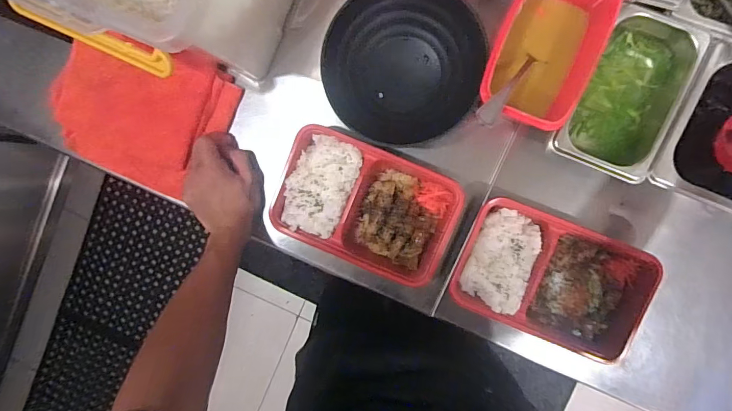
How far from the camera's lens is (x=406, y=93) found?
20.18 inches

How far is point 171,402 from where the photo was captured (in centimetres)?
36.1

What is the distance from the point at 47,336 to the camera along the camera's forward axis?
4.849 feet

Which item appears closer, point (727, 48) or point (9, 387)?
point (727, 48)

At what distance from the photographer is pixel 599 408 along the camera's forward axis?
1.308m

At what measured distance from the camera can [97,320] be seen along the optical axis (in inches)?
56.90

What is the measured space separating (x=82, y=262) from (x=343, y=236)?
1353 mm

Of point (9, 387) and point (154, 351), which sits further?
point (9, 387)

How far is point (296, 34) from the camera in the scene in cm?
69.8

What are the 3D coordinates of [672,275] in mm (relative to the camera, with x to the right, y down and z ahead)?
(390, 89, 516)

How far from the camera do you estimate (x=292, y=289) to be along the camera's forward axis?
1.395 m

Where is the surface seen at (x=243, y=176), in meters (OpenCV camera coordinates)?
(-0.158, -0.037, 0.525)

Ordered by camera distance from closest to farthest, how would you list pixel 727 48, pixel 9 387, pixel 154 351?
pixel 154 351 < pixel 727 48 < pixel 9 387

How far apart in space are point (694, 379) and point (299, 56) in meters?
0.754

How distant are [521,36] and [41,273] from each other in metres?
1.589

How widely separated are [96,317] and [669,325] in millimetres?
1651

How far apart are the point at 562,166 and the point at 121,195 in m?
1.426

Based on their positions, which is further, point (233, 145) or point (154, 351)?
point (233, 145)

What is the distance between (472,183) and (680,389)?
0.372 meters

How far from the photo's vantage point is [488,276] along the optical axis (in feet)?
1.605

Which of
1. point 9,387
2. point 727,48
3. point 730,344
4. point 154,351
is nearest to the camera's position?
point 154,351

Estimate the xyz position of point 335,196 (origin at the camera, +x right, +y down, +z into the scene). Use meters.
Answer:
(-0.038, -0.011, 0.503)

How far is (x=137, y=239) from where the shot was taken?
1.422 m
